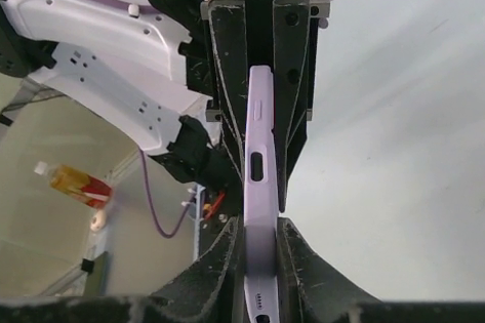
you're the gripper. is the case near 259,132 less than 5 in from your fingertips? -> yes
